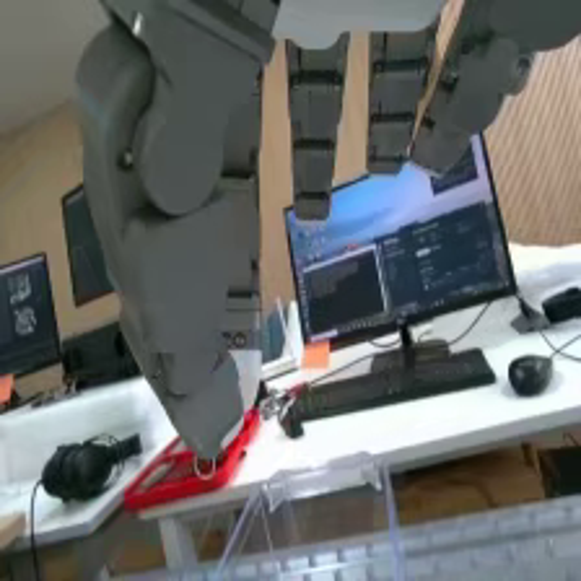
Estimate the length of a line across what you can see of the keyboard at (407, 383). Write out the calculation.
Real size ≈ 41.8 cm
Edge pixels: (292, 409), (487, 365)
Apparent size = √((487 − 292)² + (409 − 365)²) = 200 px
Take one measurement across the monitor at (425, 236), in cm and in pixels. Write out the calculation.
Real size ≈ 53.0 cm
Edge pixels: (293, 278), (499, 213)
Apparent size = √((499 − 293)² + (278 − 213)²) = 216 px
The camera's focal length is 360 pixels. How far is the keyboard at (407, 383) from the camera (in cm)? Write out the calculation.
Distance = focal length × real size / apparent size = 360 × 41.8 / 200 = 75.2 cm
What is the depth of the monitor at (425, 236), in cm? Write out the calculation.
Distance = focal length × real size / apparent size = 360 × 53.0 / 216 = 88.3 cm
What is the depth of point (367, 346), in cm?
121.5
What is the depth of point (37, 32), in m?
2.425
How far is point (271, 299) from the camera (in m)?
2.746
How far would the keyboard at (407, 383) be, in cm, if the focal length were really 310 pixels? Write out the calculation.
Distance = focal length × real size / apparent size = 310 × 41.8 / 200 = 64.8 cm
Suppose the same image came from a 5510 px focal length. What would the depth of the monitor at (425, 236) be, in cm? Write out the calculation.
Distance = focal length × real size / apparent size = 5510 × 53.0 / 216 = 1352.0 cm
